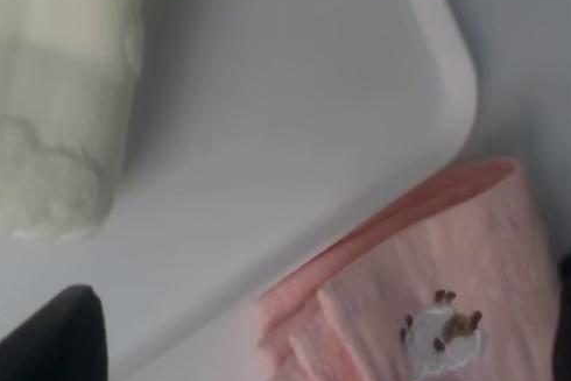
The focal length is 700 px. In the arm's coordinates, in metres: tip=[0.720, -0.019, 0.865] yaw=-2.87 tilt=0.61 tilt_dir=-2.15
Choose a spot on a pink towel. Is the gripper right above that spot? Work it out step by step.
Pink towel: at (465, 232)
Spot straight below the gripper: (134, 225)
Gap right in the image ≈ 0.126 m
Gap up in the image ≈ -0.010 m
Image right, in the arm's axes = (cos(yaw), sin(yaw)) = (cos(-2.87), sin(-2.87)) = (-0.963, -0.268)
Image up, in the arm's axes = (-sin(yaw), cos(yaw)) = (0.268, -0.963)
Move = gap right × image right + gap up × image up = 0.126 × (-0.963, -0.268) + (-0.010) × (0.268, -0.963) = (-0.124, -0.024) m
New position = tip + move = (0.720, -0.019) + (-0.124, -0.024) = (0.596, -0.043) m
Length of the move = √((-0.124)² + (-0.024)²) = 0.126 m
Lined up (within 0.02 m)? 0.126 ≥ 0.02, so no
